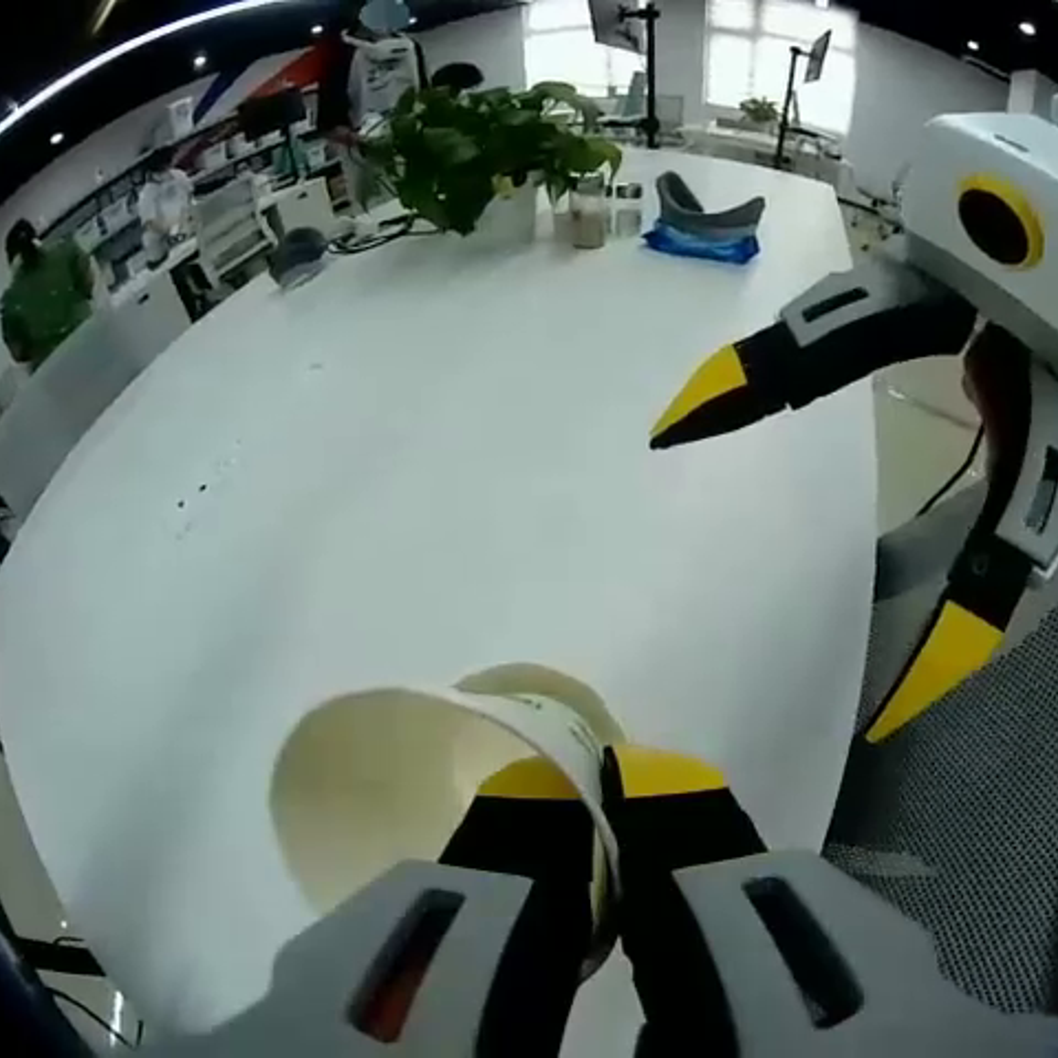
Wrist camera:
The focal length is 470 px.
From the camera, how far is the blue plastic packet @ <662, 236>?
Its depth is about 61.2 centimeters.
